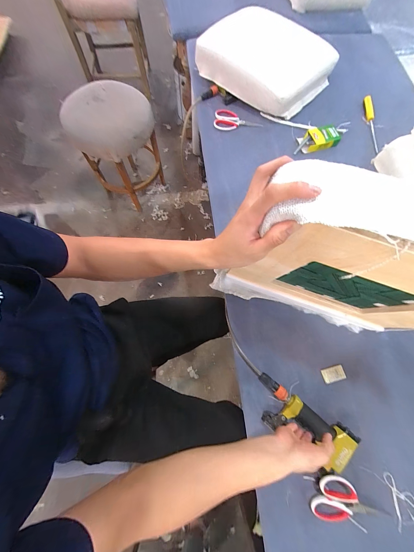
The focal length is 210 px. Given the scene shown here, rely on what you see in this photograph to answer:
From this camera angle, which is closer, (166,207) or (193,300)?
(193,300)

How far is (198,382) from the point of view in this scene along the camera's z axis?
1.266 m

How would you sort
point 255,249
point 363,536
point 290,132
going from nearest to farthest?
point 255,249 → point 363,536 → point 290,132

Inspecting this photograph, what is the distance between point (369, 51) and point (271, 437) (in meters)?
1.578

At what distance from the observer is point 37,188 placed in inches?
61.69

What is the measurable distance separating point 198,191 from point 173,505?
166.4 centimetres

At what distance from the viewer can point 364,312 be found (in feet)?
1.663

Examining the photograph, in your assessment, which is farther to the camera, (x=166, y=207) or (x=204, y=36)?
(x=166, y=207)

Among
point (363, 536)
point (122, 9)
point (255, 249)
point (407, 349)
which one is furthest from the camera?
point (122, 9)

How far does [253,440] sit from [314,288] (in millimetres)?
343

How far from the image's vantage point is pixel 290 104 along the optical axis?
81.7cm

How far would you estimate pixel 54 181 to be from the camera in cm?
164.4

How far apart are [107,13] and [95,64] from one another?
45.3 centimetres

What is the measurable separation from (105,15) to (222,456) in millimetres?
2597

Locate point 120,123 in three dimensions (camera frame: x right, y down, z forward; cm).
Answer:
(-46.7, -83.0, 114.8)

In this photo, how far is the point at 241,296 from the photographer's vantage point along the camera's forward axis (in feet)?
2.046

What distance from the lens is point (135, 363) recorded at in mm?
514

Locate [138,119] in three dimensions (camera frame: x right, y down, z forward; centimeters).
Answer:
(-37.0, -84.9, 115.0)

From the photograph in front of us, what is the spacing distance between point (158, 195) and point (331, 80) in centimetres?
120.2

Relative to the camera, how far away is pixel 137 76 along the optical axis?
6.048 ft

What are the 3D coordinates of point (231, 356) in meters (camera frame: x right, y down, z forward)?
(0.149, 0.484, 1.271)

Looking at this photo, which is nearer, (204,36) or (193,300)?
(193,300)

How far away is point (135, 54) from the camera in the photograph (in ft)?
6.075
